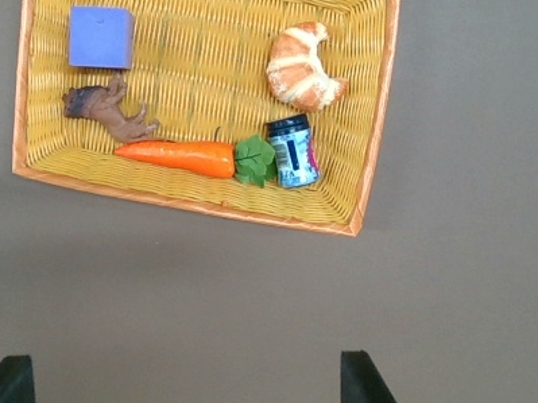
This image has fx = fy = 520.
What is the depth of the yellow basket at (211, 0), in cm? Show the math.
Real span ≈ 39.4 cm
Edges: (20, 42), (385, 106)
Span in pixels = √((385 - 20)² + (106 - 42)²) = 371 px
Distance from the camera = focal length × real span / span in pixels = 520 × 39.4 / 371 = 55.2 cm
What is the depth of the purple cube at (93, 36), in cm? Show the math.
Real span ≈ 6.5 cm
Edges: (71, 36), (133, 38)
Span in pixels = √((133 - 71)² + (38 - 36)²) = 62 px
Distance from the camera = focal length × real span / span in pixels = 520 × 6.5 / 62 = 54.5 cm
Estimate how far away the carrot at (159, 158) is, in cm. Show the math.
Real span ≈ 13.4 cm
Edges: (120, 157), (233, 160)
Span in pixels = √((233 - 120)² + (160 - 157)²) = 113 px
Distance from the camera = focal length × real span / span in pixels = 520 × 13.4 / 113 = 61.7 cm
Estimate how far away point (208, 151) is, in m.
0.60
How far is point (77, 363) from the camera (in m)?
0.66
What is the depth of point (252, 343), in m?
0.65
